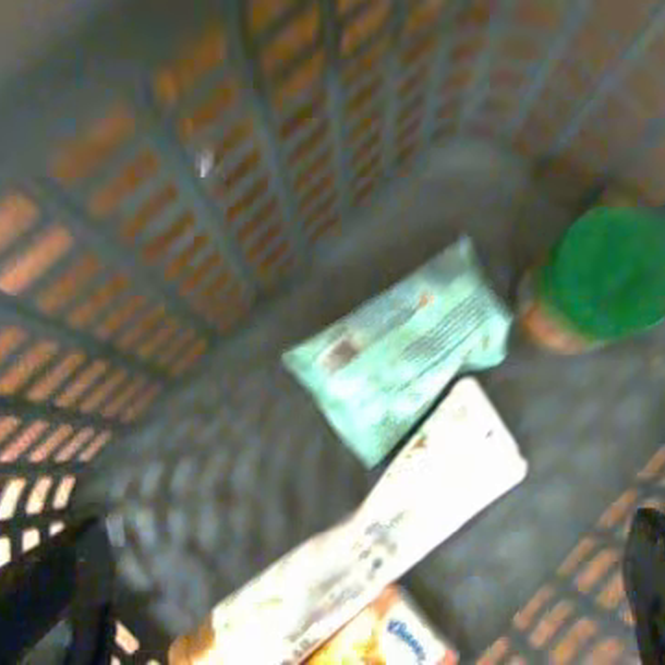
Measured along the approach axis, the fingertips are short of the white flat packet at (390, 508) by 0.179 meters.
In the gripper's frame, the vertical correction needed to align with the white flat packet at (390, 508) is 0.156 meters down.
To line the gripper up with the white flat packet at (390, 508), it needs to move 0.010 meters to the right.
